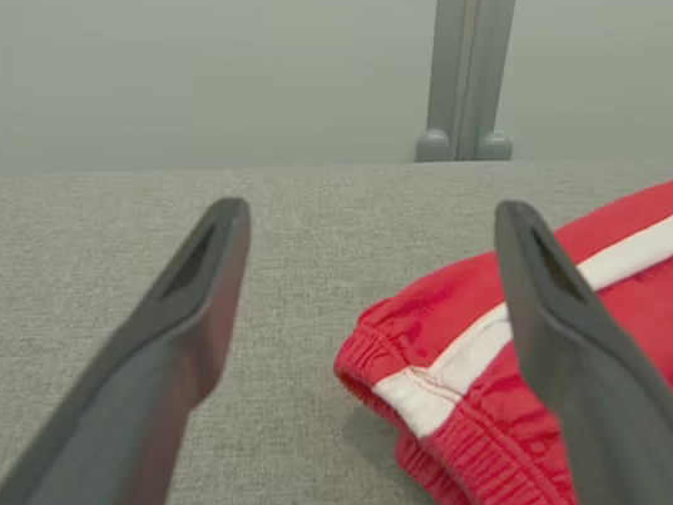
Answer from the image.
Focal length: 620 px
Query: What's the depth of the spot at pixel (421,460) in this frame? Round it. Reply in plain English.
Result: Measured from the camera, the spot at pixel (421,460) is 19 centimeters away.
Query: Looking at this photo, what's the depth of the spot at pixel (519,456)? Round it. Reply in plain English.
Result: Along the camera's viewing axis, the spot at pixel (519,456) is 16 centimeters out.
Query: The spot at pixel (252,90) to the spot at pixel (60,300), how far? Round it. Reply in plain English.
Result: The spot at pixel (60,300) lies at a distance from the spot at pixel (252,90) of about 43 centimeters.
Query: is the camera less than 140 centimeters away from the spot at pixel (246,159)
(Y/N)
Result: Y.
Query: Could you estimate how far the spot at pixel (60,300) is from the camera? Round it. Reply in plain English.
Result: The distance between the lens and the spot at pixel (60,300) is 27 centimeters.
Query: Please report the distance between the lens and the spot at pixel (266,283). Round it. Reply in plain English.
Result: By my estimate, the spot at pixel (266,283) is 27 centimeters from the camera.
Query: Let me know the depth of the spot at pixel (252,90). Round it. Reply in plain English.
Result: Along the camera's viewing axis, the spot at pixel (252,90) is 65 centimeters out.
